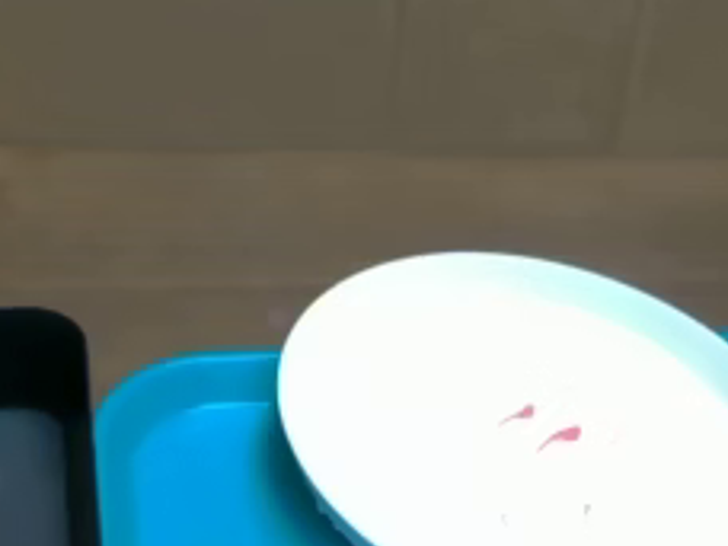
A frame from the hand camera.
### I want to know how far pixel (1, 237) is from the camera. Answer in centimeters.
49.5 centimetres

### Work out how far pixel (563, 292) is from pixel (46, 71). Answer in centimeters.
32.2 centimetres

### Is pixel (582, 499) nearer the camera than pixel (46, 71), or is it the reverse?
pixel (582, 499)

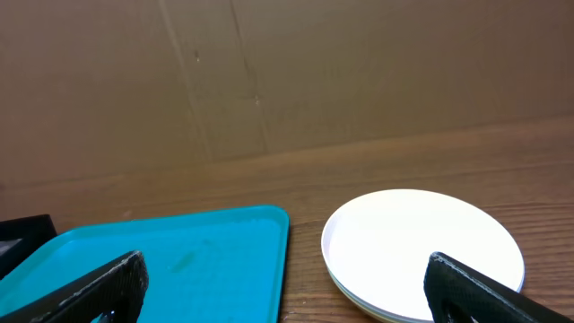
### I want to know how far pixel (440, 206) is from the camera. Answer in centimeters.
34.6 centimetres

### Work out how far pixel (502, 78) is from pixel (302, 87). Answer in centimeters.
35.3 centimetres

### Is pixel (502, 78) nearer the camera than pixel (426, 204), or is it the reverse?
pixel (426, 204)

